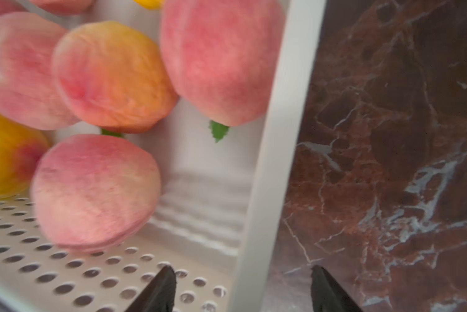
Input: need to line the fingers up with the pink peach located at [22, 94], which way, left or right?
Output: Left.
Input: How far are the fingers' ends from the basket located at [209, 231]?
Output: 6.6 centimeters.
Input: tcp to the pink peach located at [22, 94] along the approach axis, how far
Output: 7.7 centimeters.
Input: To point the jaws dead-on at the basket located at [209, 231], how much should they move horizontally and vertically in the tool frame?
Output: Left: 2.5 centimeters and down: 2.9 centimeters.
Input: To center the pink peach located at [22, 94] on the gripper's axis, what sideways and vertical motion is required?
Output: Left: 14.7 centimeters and up: 6.0 centimeters.
